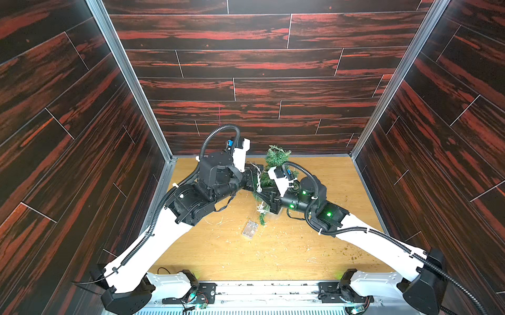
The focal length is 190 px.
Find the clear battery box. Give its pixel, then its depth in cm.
(250, 229), 91.2 cm
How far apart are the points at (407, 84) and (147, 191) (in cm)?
133.2
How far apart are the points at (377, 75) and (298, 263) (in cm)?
90.8
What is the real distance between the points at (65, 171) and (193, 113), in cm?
57.9
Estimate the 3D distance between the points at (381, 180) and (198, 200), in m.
0.974
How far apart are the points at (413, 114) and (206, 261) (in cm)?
106.6
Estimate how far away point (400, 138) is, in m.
0.862
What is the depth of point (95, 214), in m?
0.685
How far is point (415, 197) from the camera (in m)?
0.785
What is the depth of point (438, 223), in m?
0.688
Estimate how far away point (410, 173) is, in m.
0.807
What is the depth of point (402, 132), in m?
0.849
